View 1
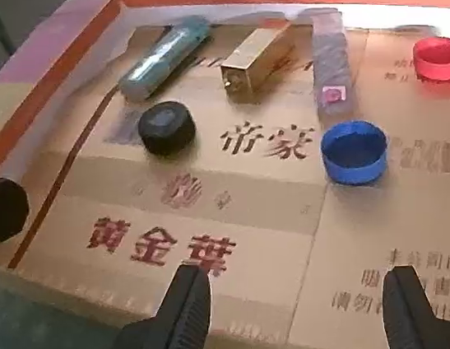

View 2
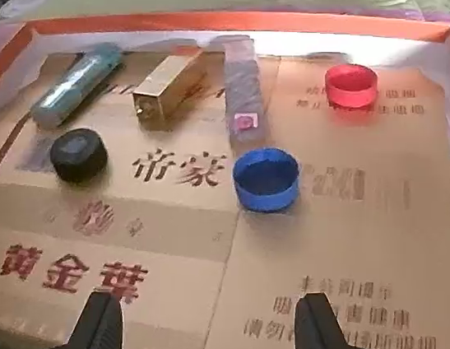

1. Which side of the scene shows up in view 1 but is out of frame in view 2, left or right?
left
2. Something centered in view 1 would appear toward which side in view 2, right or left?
left
